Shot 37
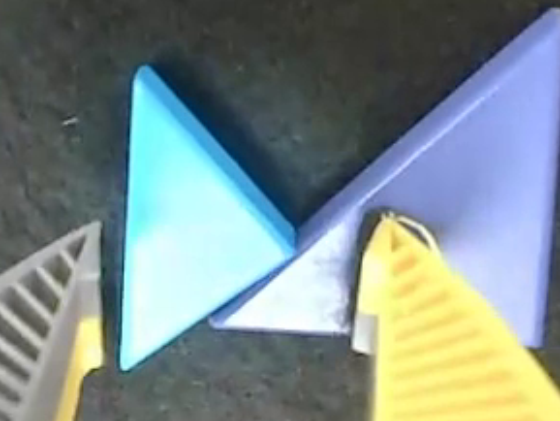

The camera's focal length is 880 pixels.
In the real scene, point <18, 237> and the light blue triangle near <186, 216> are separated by 2.8 cm, point to point.
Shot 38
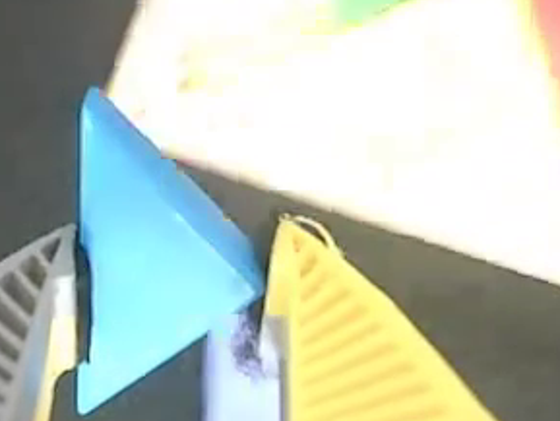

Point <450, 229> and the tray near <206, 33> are 7.1 cm apart.
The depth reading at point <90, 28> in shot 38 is 17.7 cm.
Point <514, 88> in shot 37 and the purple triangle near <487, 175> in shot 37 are 1.2 cm apart.
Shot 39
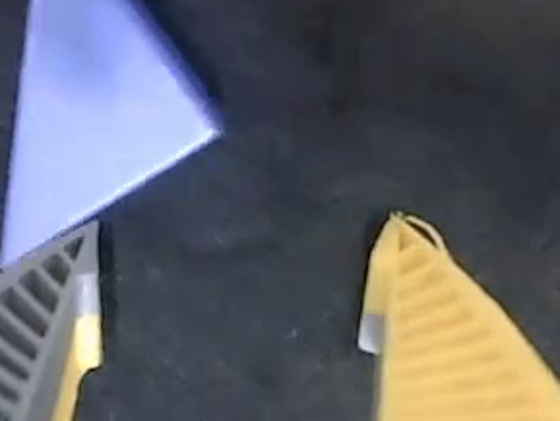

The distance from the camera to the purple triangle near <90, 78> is 13.8 cm.
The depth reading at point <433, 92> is 15.5 cm.
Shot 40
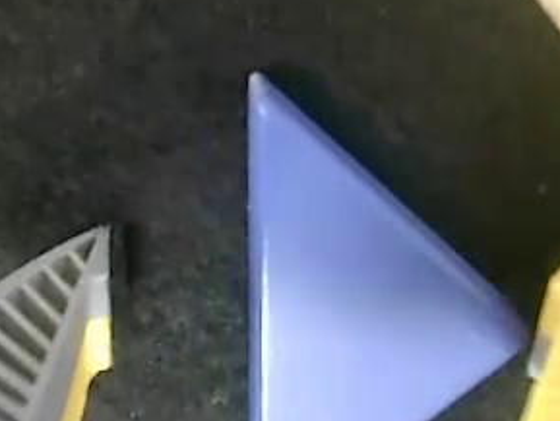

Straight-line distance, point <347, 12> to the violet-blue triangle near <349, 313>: 3.6 cm.
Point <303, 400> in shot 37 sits 13.7 cm from the camera.
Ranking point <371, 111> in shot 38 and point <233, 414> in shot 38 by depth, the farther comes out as point <233, 414> in shot 38.
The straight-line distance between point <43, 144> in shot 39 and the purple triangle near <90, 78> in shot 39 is 1.4 cm.
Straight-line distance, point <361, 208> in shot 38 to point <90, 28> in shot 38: 7.1 cm.
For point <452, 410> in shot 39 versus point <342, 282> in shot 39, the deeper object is point <342, 282> in shot 39.
